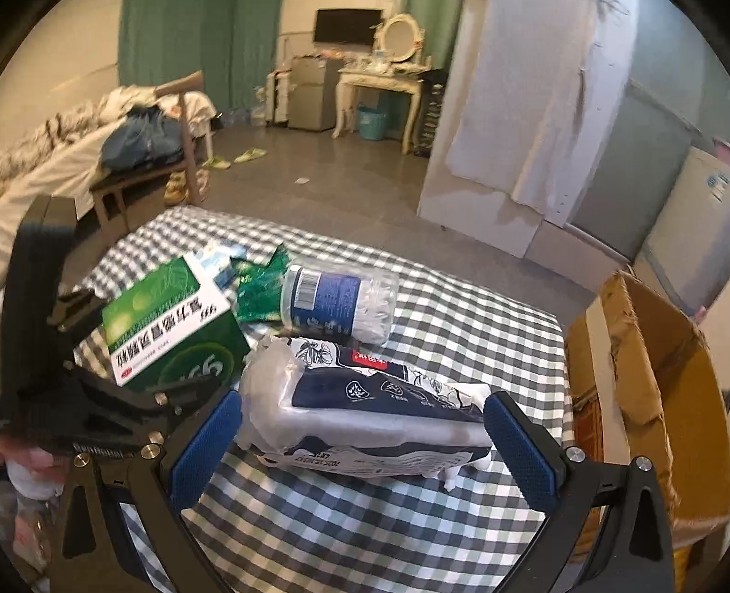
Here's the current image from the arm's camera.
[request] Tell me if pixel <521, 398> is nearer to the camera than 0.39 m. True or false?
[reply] true
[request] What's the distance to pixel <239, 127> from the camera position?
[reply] 271.9 cm
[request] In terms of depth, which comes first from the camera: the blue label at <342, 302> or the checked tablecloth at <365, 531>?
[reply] the checked tablecloth
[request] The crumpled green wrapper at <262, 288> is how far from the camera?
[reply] 25.5 cm
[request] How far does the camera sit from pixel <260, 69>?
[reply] 259.5 cm
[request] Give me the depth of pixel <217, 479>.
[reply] 15.0 cm
